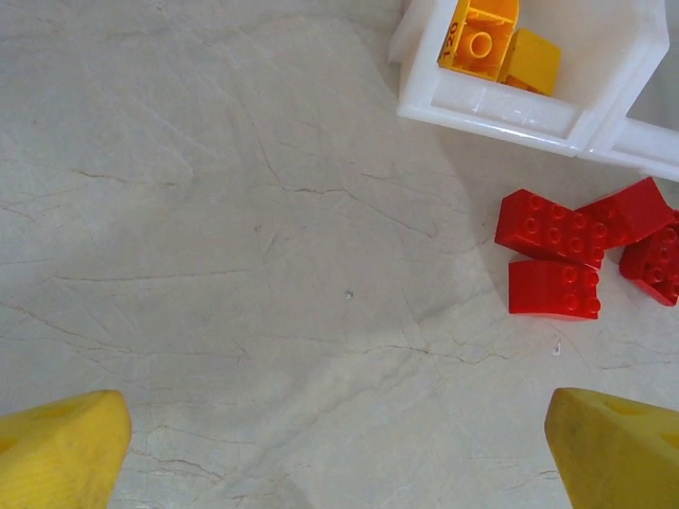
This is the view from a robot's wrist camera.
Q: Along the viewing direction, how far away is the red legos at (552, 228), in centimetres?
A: 24.7 cm
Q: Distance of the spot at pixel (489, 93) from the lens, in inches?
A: 9.0 in
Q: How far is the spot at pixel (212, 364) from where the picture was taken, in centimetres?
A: 20.2 cm
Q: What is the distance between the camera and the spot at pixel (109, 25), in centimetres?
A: 22.6 cm
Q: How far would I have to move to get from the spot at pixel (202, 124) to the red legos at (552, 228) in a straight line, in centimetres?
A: 21.1 cm
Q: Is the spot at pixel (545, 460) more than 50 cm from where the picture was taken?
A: no
